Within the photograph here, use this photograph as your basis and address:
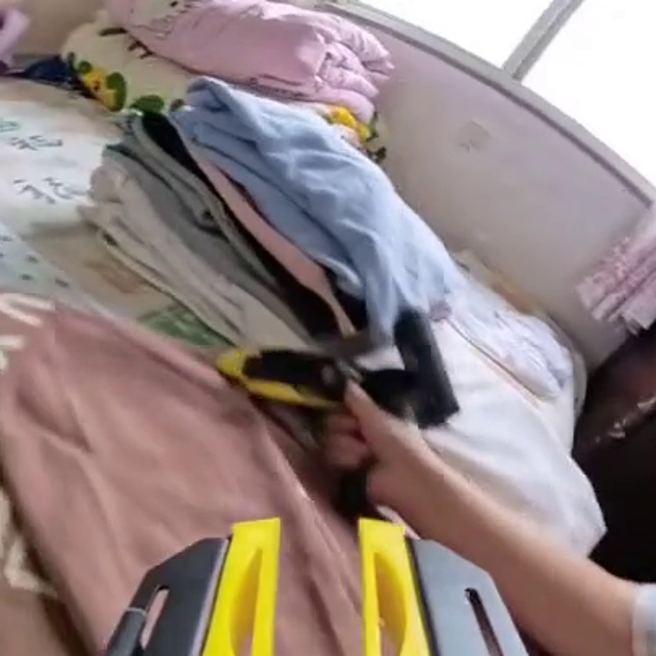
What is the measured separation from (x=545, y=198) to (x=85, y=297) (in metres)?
1.653

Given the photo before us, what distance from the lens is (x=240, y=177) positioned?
0.580 meters

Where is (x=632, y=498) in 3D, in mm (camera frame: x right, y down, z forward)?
(815, 374, 989)

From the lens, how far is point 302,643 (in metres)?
0.253

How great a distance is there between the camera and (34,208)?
0.636 m

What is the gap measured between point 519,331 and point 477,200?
78.4 centimetres

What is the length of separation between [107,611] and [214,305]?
1.270 feet

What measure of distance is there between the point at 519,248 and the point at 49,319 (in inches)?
66.51

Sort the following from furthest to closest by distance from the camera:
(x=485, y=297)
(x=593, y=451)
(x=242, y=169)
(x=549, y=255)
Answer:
(x=549, y=255)
(x=485, y=297)
(x=593, y=451)
(x=242, y=169)

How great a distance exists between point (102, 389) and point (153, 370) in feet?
0.184

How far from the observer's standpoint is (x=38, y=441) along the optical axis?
0.975ft

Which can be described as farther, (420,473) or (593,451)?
(593,451)

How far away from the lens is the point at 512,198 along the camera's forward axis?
171.1 centimetres

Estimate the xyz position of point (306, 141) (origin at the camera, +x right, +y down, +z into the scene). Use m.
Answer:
(-0.026, -0.248, 0.601)

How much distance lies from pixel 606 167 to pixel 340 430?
1.692 meters

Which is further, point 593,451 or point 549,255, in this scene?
point 549,255

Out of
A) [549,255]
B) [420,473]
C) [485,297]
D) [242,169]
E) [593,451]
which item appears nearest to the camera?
[420,473]

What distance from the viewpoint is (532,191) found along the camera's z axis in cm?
167.6

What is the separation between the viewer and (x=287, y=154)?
0.579 metres

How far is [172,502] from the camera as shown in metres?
0.308

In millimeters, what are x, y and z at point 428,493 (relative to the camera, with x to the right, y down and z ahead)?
(86, 134, 359)

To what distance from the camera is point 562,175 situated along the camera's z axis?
1.620m

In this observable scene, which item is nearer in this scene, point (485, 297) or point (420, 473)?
point (420, 473)
